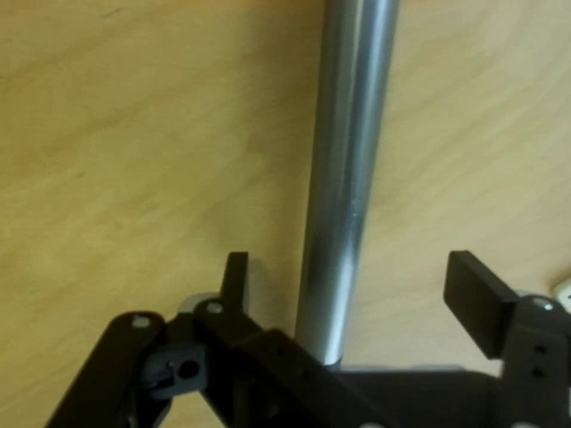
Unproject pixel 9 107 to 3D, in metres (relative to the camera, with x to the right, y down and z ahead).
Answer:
(-0.088, -0.034, 0.137)

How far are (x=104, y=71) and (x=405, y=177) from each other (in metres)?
0.114

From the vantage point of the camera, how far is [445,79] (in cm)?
15.9

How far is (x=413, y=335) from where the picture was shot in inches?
8.18

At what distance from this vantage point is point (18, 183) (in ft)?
0.482

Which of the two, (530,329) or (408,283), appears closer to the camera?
(530,329)

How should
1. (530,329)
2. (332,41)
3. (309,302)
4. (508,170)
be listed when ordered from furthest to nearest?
(508,170) > (309,302) > (332,41) > (530,329)

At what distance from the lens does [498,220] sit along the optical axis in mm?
188

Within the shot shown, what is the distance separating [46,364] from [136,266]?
0.200 feet

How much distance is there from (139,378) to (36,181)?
8.9 cm

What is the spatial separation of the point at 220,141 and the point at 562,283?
6.76 inches

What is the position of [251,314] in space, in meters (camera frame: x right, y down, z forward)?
(-0.015, 0.043, 0.186)

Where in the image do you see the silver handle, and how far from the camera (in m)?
[347,179], 0.138 m

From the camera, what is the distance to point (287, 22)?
0.141m

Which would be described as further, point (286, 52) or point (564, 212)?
point (564, 212)

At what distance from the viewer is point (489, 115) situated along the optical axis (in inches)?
6.58

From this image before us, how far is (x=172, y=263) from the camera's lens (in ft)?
0.557

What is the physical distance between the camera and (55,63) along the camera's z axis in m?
0.134
